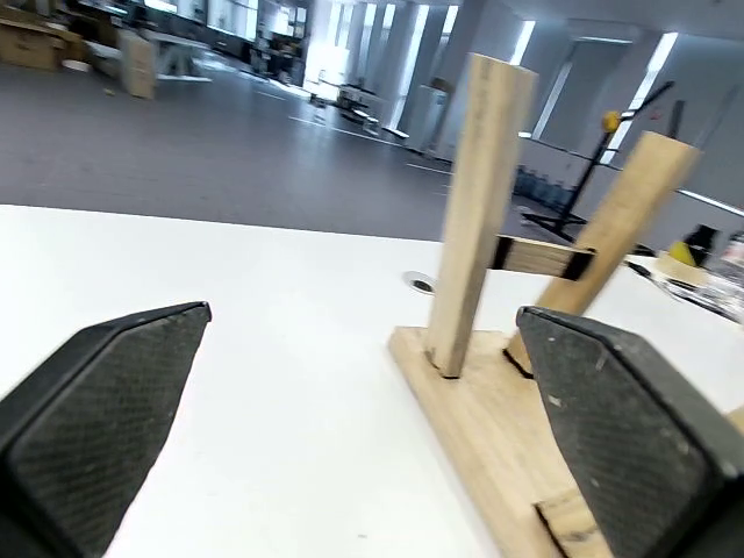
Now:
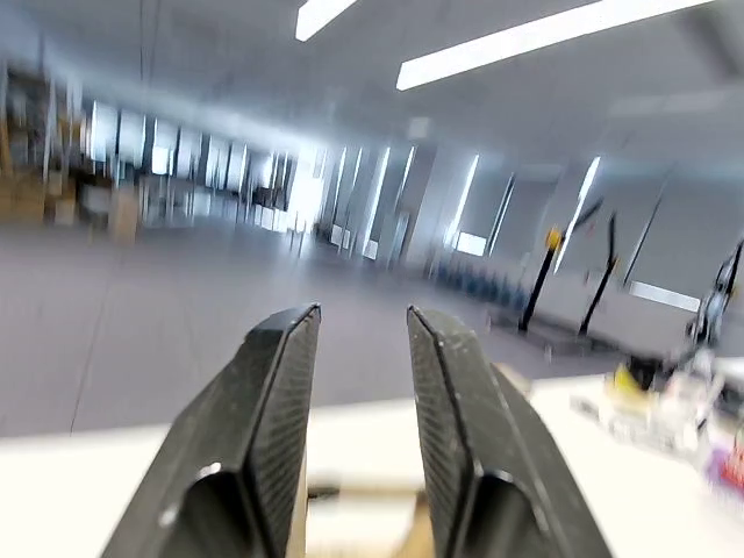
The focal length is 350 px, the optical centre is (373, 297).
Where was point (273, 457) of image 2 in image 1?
on the gripper
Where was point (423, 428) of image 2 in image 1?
on the gripper
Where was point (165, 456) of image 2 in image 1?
on the gripper
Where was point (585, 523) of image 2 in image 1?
on the gripper
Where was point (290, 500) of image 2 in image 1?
on the gripper
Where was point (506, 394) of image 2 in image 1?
on the gripper
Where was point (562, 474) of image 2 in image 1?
on the gripper
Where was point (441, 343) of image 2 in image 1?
on the gripper
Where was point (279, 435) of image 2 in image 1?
on the gripper
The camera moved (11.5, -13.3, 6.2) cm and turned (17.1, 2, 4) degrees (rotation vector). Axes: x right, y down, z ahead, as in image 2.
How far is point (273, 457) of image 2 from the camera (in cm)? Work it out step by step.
In image 1: it moves with the camera, so can't triangulate
Estimated depth ≈ 6.0 cm
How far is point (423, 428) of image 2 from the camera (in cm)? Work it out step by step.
In image 1: it moves with the camera, so can't triangulate
Estimated depth ≈ 7.4 cm
